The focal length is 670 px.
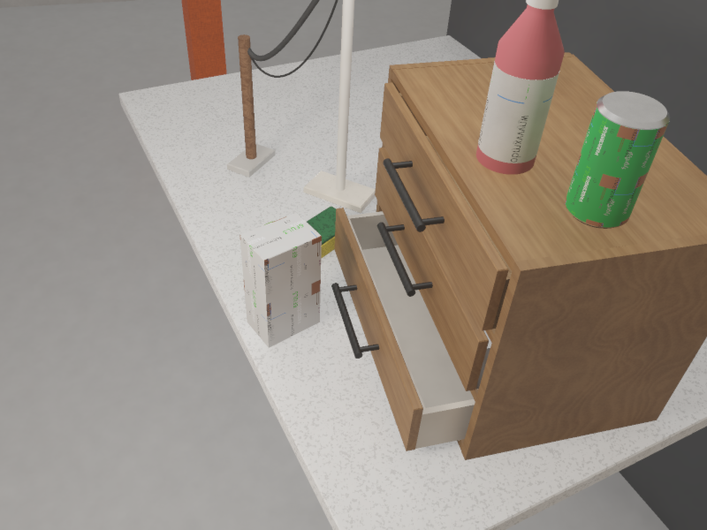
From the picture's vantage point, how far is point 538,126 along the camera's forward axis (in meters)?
0.712

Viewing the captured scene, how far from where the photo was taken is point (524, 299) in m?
0.657

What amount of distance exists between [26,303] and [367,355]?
142.2 centimetres

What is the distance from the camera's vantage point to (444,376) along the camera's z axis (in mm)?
921

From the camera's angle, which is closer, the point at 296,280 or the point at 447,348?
the point at 447,348

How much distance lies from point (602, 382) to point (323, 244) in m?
0.484

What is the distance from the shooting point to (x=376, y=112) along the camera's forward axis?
1478 mm

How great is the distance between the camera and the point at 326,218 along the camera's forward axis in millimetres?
1134

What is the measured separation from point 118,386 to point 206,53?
48.29 inches

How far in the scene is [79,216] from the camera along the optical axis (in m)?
2.298

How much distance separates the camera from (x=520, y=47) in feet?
2.159

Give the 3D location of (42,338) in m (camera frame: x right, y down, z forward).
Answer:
(-0.874, 0.208, 1.892)

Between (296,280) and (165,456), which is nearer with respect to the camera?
(296,280)

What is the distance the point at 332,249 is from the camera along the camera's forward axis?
3.688ft

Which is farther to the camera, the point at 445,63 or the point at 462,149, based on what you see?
the point at 445,63

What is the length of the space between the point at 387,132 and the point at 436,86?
9.4 centimetres

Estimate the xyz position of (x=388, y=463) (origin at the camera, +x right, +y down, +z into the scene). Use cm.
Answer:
(4.3, 24.7, 83.7)
